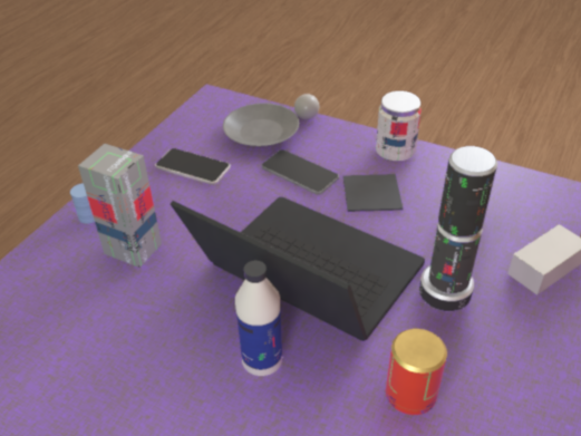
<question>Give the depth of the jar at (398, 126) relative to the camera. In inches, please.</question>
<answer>52.1</answer>
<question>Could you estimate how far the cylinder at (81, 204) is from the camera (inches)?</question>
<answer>48.3</answer>
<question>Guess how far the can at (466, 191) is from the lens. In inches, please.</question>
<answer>36.3</answer>
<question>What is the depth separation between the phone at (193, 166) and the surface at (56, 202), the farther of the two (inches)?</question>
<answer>41.4</answer>
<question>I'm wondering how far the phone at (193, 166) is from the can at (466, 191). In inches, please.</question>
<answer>25.1</answer>
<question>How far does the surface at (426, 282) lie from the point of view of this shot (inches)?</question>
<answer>42.6</answer>
